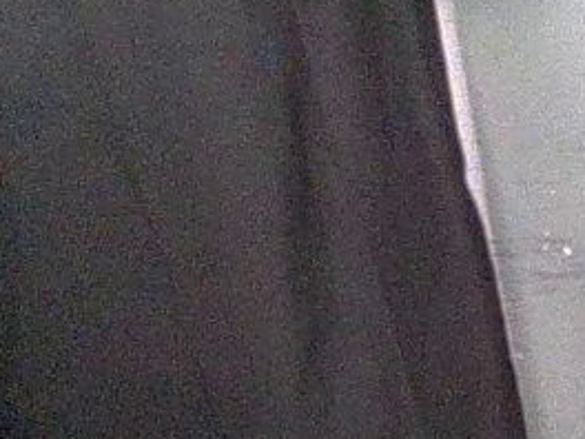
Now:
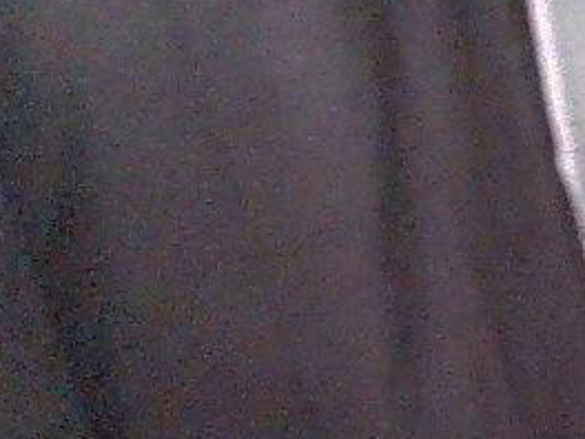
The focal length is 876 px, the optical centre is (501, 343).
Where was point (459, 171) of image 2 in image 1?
[367, 186]
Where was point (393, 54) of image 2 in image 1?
[302, 69]
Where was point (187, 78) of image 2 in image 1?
[91, 88]
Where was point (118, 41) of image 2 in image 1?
[20, 49]
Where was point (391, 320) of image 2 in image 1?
[298, 330]
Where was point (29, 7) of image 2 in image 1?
out of view
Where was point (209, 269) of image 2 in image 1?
[113, 278]
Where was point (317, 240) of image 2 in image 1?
[224, 251]
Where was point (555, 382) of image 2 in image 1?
[460, 392]
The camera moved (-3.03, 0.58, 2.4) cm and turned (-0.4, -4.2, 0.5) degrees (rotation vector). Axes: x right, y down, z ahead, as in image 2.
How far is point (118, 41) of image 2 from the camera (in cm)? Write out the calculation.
Same point in image 1: (20, 49)
Lens distortion: too large to triangulate
Depth by eye ≈ 72.4 cm
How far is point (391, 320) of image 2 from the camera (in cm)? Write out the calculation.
Same point in image 1: (298, 330)
Lens distortion: small
Without the rotation = (298, 330) rotated by (0.4, 4.2, -0.5) degrees = (364, 326)
Disparity in x = 364 - 391 = -27 px
Pixels from centre = 364 - 501 = -137 px
Depth = (focal length · move right - pixels from centre · move ahead) / disparity = (876 · (-3.03) - (-137) · 2.4) / (-27) = (-2654.28 - (-328.8)) / (-27) = -2325.48 / (-27) = 86.1 cm
